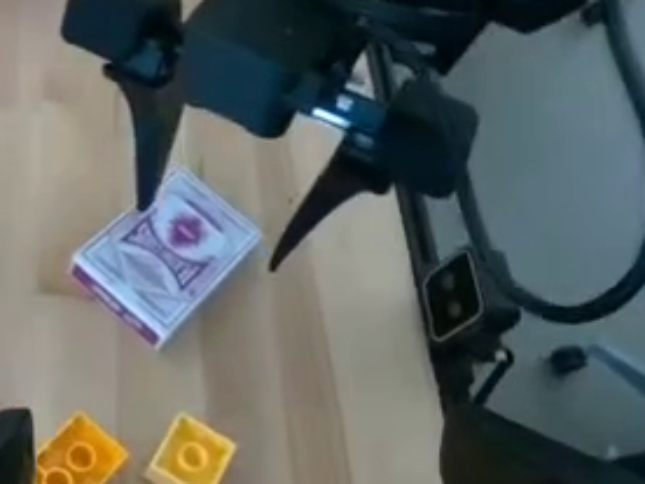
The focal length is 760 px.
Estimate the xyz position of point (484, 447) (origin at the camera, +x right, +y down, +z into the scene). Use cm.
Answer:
(2.0, 2.6, 9.8)

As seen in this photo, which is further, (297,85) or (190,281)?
(190,281)

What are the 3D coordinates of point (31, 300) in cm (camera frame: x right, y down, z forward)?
(-15.1, 3.0, 37.4)

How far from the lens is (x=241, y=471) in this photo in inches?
14.71

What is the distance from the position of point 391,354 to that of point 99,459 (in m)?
0.187

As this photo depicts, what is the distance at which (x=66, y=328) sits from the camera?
37.4 centimetres

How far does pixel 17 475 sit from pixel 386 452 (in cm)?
34.4

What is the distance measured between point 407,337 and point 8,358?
230mm

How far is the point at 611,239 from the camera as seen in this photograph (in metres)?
1.937

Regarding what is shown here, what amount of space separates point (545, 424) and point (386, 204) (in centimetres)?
119.4

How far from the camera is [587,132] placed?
2119 mm

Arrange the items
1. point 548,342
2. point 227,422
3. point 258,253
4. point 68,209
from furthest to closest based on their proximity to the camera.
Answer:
point 548,342 → point 258,253 → point 68,209 → point 227,422

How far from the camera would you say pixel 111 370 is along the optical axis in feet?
1.221

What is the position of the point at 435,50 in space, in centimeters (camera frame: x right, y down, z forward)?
(4.2, -7.4, 31.6)

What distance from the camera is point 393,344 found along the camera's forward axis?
0.454 m

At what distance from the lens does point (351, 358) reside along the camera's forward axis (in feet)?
1.436

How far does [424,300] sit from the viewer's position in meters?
0.474

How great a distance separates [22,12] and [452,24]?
0.298 m

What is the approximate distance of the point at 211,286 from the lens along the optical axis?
0.402 metres

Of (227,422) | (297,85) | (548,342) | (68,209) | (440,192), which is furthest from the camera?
(548,342)

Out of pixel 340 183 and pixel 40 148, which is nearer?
pixel 340 183

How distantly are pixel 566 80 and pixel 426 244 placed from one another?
72.39 inches

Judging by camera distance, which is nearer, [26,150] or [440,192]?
[440,192]
